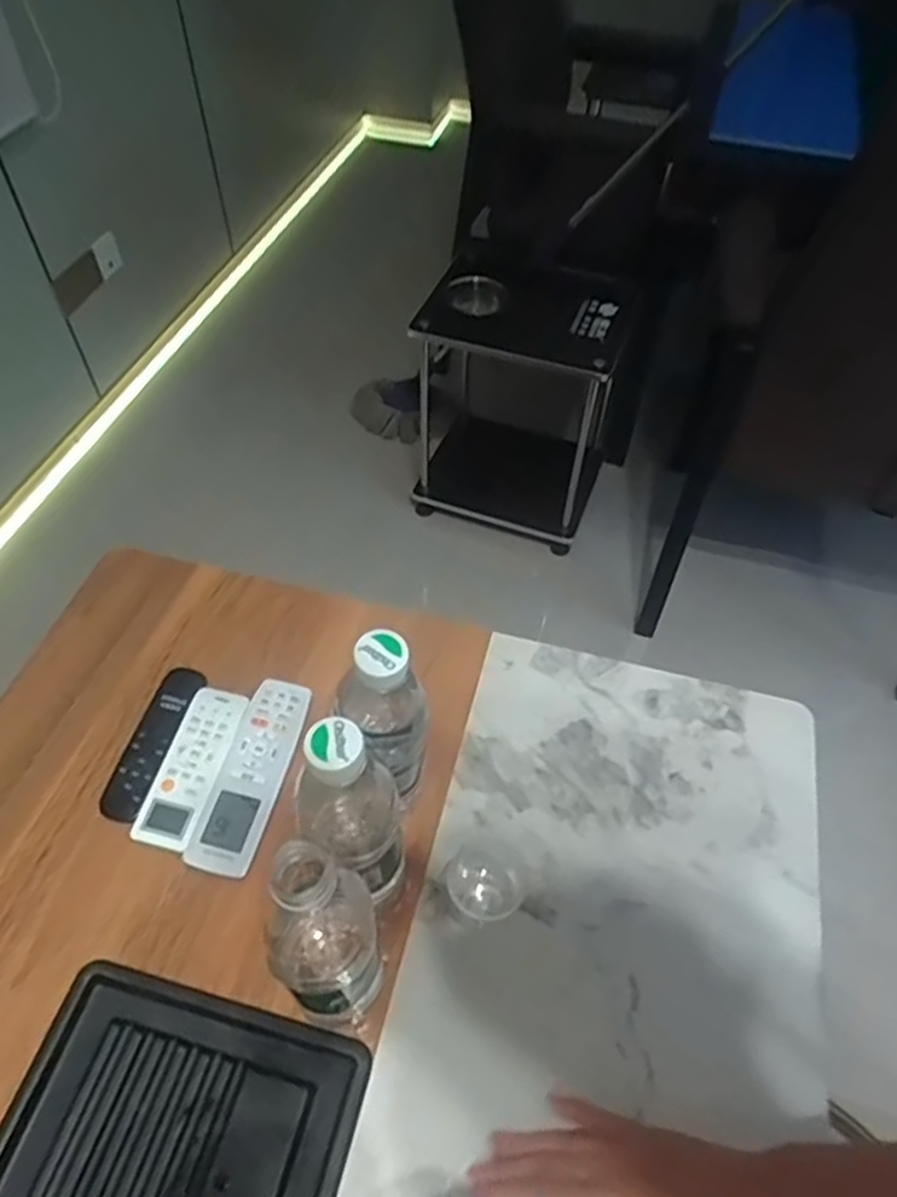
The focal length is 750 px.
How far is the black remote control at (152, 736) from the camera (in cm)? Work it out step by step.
Edge pixels: (191, 668), (110, 820)
Actual size across the view ≈ 14.5 cm
Apparent size = sqrt((191 - 110)^2 + (820 - 668)^2) = 172 px
Depth = focal length * actual size / apparent size = 750 * 14.5 / 172 = 63.2 cm
